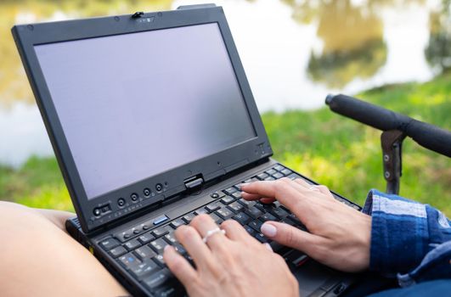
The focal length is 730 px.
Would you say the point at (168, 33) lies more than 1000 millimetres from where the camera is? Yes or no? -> no
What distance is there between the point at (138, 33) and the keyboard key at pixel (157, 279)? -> Best guess: 296 millimetres.
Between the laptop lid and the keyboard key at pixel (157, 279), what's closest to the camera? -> Going with the keyboard key.
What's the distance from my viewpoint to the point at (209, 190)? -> 857 millimetres or so.
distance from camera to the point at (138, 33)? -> Depth: 839 millimetres.
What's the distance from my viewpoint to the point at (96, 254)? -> Close to 750 millimetres.
